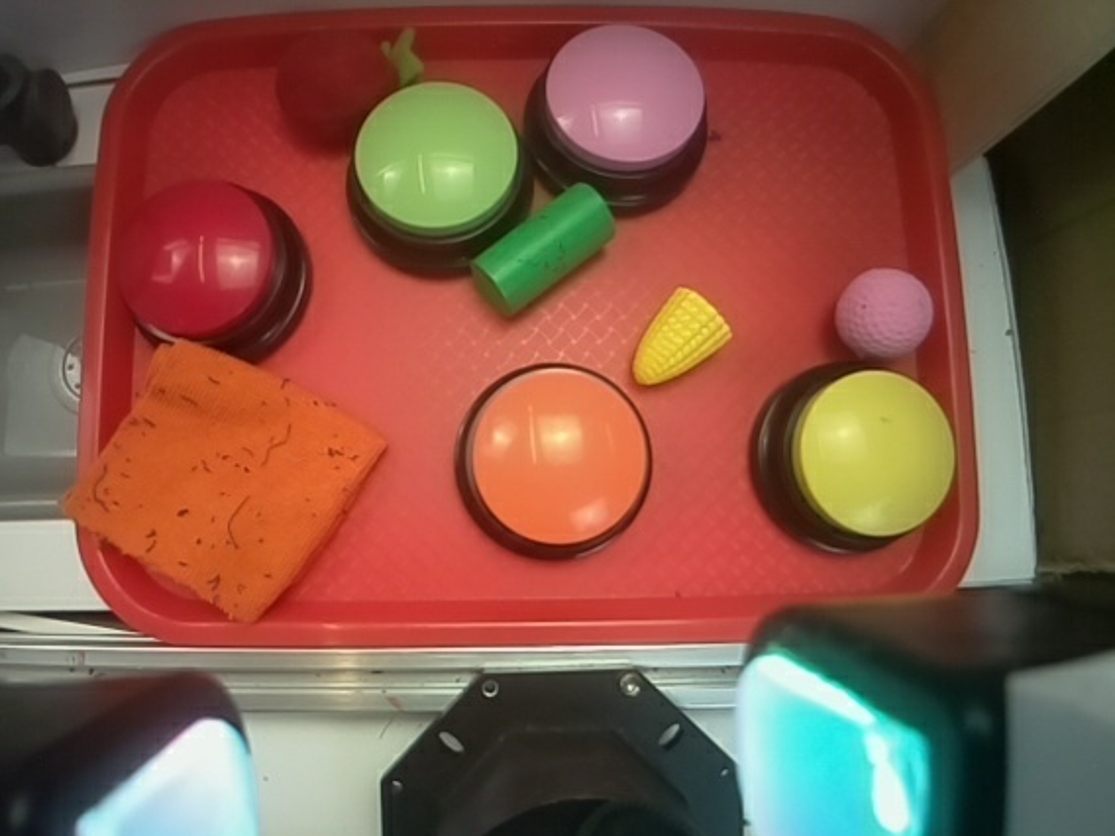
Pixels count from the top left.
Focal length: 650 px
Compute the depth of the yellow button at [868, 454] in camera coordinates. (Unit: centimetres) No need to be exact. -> 27
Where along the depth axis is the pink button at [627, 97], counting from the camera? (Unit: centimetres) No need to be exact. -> 28
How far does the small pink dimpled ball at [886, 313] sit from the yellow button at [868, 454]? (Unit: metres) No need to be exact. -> 0.06
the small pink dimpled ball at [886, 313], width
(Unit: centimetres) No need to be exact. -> 4
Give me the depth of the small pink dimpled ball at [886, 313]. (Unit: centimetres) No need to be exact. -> 27
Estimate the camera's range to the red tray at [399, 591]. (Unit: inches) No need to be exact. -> 12
